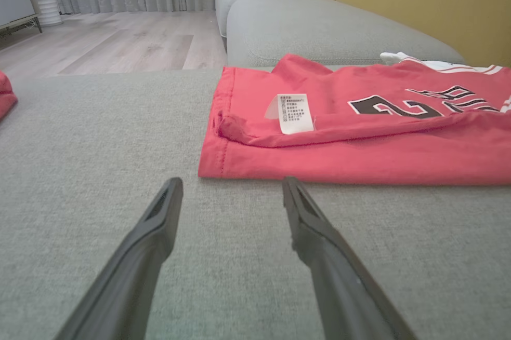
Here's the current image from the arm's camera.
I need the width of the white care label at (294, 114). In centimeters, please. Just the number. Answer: 2.5
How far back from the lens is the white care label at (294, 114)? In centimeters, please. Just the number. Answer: 20.1
